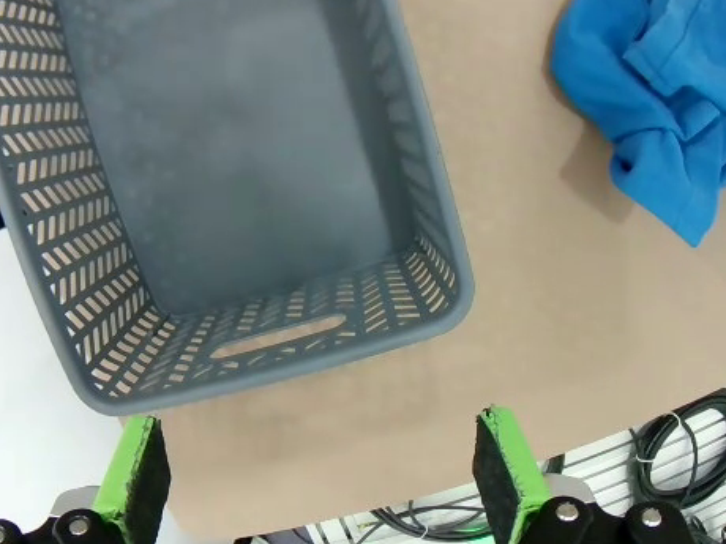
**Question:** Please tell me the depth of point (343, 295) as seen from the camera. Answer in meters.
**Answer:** about 0.36 meters

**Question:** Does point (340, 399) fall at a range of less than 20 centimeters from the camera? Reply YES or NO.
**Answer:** NO

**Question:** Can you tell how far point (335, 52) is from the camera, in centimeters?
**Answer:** about 36 centimeters

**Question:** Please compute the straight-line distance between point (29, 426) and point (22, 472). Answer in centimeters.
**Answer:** about 6 centimeters

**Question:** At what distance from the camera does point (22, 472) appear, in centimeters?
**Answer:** about 58 centimeters

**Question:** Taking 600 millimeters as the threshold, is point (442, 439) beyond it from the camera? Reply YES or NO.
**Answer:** NO

